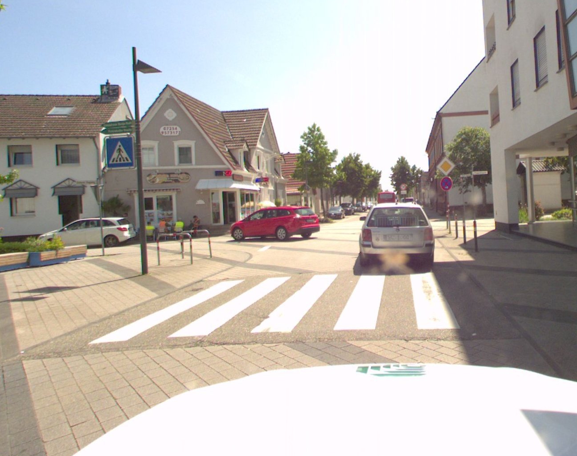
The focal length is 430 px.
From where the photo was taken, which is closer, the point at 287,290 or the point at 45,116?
the point at 287,290

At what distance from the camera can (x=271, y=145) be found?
3726 cm

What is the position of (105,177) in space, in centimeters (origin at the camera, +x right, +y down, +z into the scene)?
(-1046, -306, 2869)

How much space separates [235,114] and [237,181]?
8.17 m

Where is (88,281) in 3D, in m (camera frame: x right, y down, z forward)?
(-4.35, 1.16, 11.16)

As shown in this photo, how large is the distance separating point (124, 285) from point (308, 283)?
429cm

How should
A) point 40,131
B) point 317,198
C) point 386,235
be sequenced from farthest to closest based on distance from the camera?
point 317,198 → point 40,131 → point 386,235

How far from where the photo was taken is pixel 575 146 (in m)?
12.2

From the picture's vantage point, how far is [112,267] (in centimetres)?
1380

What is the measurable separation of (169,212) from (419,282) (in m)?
23.4

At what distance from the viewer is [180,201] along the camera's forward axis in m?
28.9

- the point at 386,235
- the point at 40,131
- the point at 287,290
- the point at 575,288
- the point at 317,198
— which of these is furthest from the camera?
the point at 317,198

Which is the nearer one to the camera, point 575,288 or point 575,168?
point 575,288

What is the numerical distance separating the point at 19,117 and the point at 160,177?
895 centimetres

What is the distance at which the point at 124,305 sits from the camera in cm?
822

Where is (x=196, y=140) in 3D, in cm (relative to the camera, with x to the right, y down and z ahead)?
(-551, -547, 2876)

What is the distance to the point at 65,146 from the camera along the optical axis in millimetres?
28676

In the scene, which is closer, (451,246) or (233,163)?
(451,246)

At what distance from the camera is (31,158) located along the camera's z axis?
28.4m

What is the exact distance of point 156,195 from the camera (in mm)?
28910

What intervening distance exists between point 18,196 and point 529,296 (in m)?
29.1

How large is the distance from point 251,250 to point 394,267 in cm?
761

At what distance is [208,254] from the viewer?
15.5m
